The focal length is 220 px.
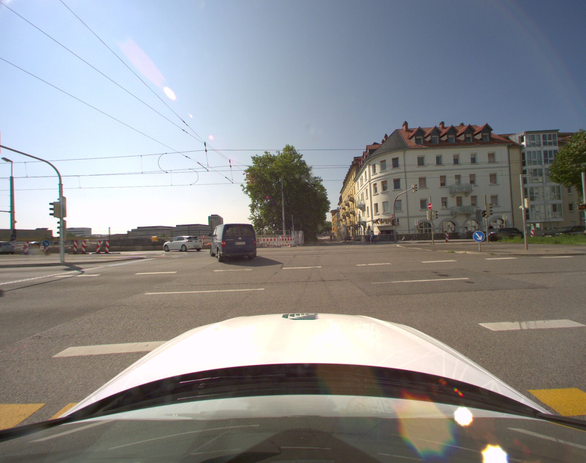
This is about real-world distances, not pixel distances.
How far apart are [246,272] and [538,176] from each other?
157 ft

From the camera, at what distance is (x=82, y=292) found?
5.96 meters

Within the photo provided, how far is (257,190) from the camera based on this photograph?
37.0m

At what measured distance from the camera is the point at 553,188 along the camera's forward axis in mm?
33882

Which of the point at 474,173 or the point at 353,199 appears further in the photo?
the point at 353,199

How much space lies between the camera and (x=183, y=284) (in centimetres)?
657

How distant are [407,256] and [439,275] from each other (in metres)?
4.28

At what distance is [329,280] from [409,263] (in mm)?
4666

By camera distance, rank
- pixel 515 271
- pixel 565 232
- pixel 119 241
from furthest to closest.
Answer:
pixel 119 241
pixel 565 232
pixel 515 271

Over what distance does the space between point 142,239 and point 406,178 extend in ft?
138

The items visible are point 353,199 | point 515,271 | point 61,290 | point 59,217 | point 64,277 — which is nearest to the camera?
point 61,290

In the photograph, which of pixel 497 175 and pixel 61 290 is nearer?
pixel 61 290

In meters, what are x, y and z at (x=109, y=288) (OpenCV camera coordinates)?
(-5.36, 1.65, 6.26)

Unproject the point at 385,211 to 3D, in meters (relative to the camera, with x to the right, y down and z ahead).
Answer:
(14.72, -3.03, 36.36)

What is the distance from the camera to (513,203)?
34.4m

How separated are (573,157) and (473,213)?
14.3 metres

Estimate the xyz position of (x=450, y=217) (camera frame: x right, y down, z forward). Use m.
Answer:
(23.94, -1.95, 34.34)

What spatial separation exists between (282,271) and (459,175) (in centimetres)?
3852

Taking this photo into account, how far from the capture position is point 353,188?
58118 mm

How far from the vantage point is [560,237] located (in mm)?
18889

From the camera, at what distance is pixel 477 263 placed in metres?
8.75

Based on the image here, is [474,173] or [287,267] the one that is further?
[474,173]

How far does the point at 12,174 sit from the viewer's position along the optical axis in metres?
28.8
